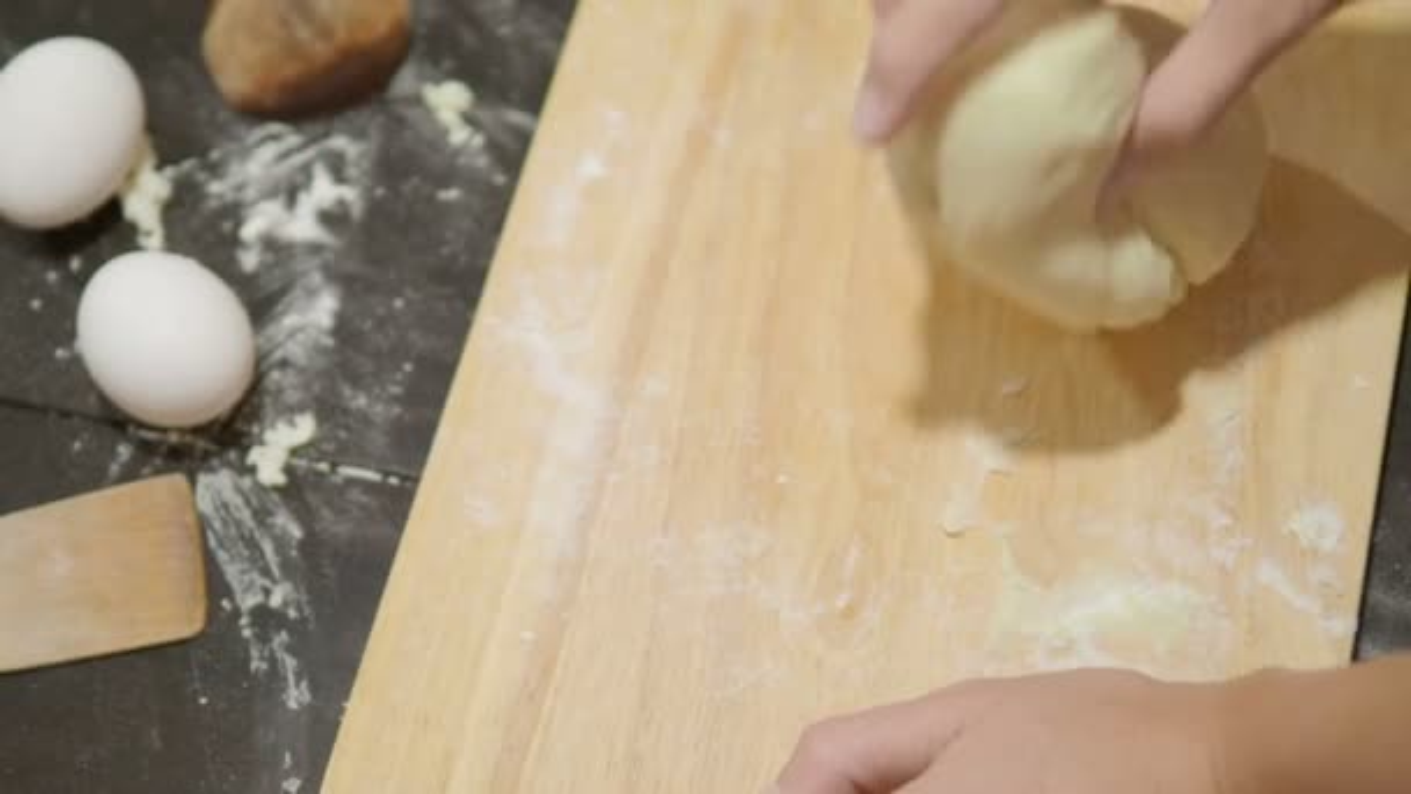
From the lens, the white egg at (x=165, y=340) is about 26.8 inches away.
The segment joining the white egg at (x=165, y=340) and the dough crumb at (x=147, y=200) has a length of 3.2 inches.
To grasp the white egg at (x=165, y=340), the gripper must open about 1.8 inches.
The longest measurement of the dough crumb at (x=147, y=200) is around 1.3 inches.
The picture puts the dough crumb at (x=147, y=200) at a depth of 29.4 inches.
